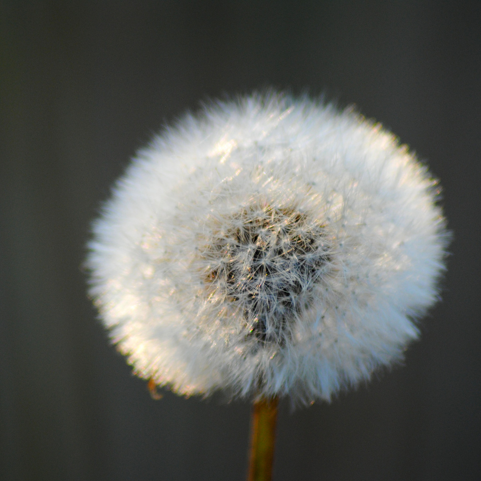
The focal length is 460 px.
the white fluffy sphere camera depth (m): 0.05
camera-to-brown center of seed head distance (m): 0.05
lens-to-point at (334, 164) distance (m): 0.05
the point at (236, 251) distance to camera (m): 0.05
